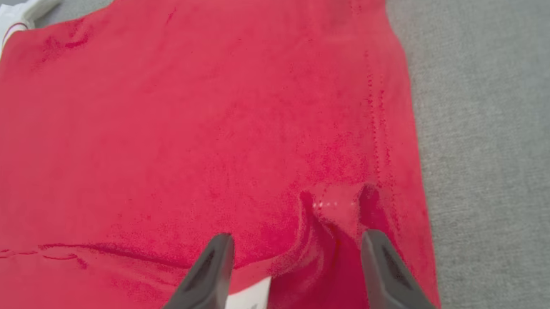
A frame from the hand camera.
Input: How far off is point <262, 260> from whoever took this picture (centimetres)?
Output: 14.0 centimetres
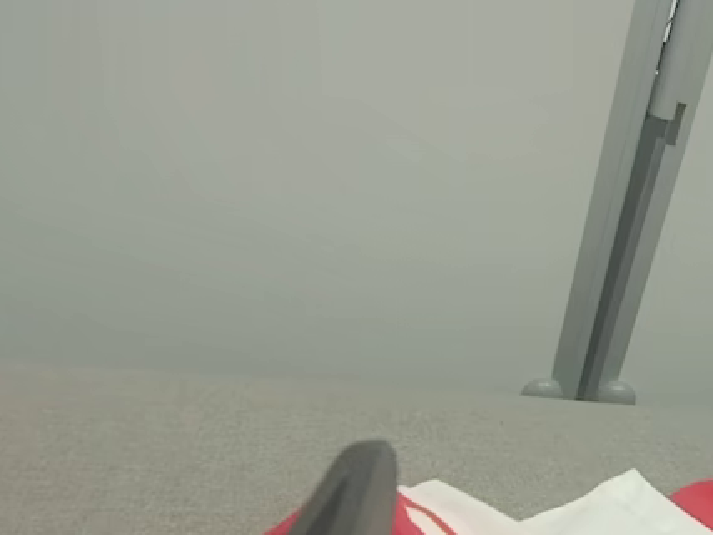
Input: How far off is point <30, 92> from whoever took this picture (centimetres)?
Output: 62.5 centimetres
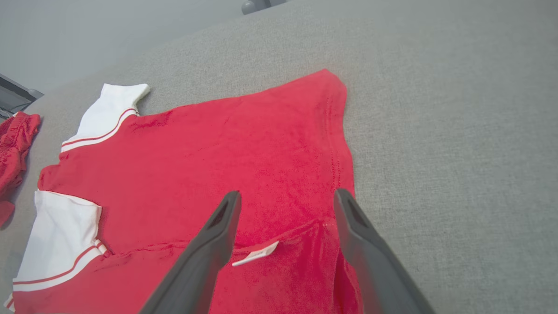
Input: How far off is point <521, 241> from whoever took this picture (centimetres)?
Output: 13.6 centimetres
